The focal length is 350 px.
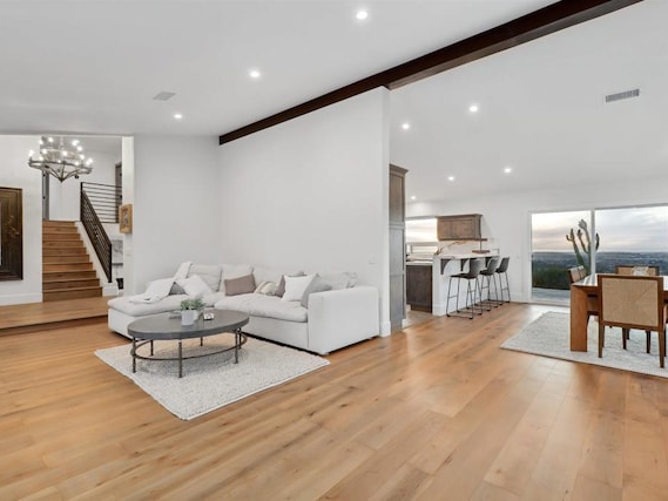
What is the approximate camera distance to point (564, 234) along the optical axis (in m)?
7.46

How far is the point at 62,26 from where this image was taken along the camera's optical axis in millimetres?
3211

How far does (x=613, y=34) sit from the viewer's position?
3381mm

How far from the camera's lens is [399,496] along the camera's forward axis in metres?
1.67

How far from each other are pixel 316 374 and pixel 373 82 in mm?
3586

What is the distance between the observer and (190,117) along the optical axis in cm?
574

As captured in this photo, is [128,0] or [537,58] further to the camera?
[537,58]

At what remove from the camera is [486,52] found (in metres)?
3.60

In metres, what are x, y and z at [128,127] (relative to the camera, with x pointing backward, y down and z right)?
(-5.88, -2.00, -3.31)

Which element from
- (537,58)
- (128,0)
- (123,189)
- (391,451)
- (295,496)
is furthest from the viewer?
(123,189)

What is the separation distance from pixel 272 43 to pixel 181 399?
11.2 feet

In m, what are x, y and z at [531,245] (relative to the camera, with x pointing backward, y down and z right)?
(-7.77, -0.11, 4.46)

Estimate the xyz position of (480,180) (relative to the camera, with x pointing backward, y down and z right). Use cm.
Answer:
(-750, -152, 318)

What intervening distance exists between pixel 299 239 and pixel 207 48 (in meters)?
2.78

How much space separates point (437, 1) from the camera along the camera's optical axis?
9.92ft

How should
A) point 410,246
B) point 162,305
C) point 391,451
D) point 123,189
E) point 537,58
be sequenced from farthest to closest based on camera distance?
point 410,246 > point 123,189 > point 162,305 > point 537,58 > point 391,451

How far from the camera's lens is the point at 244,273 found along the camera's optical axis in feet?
19.1

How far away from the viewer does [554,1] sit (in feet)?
10.00

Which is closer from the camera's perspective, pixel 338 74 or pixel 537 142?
pixel 338 74

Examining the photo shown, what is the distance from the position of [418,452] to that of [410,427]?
28cm

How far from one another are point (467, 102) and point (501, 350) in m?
3.42

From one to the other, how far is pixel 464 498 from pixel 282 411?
1.39 meters

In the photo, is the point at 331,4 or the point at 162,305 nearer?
the point at 331,4
